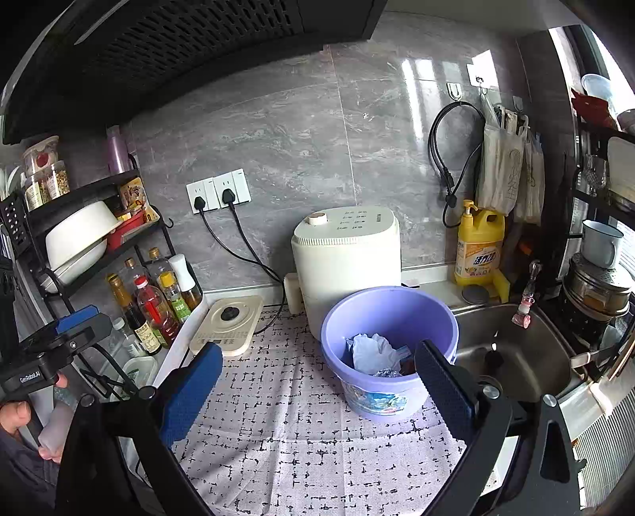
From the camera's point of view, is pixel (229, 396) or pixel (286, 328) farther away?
Pixel (286, 328).
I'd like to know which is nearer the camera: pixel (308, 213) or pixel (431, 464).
Pixel (431, 464).
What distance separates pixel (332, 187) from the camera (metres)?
About 0.565 metres.
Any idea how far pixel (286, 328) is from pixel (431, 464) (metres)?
About 0.458 metres.
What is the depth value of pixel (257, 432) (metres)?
About 0.356 metres.
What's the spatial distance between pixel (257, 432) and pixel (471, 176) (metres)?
About 0.758 metres.
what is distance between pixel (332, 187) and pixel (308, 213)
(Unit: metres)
About 0.092 metres.
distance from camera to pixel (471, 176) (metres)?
About 0.511 metres.
